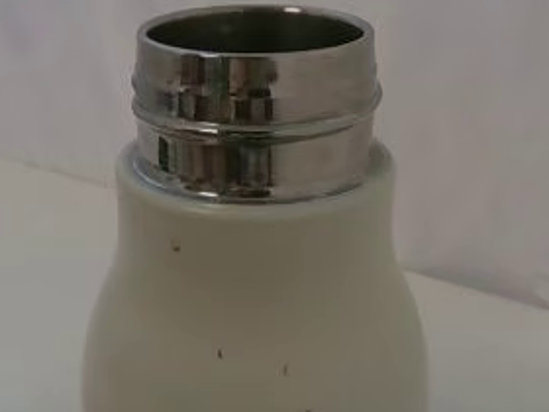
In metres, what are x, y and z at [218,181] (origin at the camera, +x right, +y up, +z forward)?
(-0.009, 0.004, 0.121)

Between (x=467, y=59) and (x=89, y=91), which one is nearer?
(x=467, y=59)

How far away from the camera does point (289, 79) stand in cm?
11.6

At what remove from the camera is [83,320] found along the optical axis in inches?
18.04

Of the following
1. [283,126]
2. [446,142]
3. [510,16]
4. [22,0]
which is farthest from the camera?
[22,0]

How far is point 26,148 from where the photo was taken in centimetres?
65.3

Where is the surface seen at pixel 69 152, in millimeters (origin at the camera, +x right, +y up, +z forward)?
(-169, 44, 627)

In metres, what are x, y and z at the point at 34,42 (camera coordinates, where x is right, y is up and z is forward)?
(-0.189, 0.129, 0.597)

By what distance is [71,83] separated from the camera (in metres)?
0.595

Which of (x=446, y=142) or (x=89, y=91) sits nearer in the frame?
(x=446, y=142)

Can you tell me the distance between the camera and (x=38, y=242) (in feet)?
1.805

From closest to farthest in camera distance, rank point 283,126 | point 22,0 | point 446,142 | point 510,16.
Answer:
point 283,126
point 510,16
point 446,142
point 22,0

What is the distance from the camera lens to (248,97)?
0.116 m

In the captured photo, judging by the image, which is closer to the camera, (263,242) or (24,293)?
(263,242)

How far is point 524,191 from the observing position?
17.67 inches

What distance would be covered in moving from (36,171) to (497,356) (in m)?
0.425

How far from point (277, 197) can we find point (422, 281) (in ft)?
1.317

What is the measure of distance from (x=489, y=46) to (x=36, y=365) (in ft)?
0.992

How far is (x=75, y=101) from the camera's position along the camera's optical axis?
601mm

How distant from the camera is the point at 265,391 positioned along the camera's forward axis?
0.130m

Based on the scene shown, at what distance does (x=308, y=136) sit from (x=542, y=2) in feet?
1.077

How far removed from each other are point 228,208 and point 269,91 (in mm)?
19
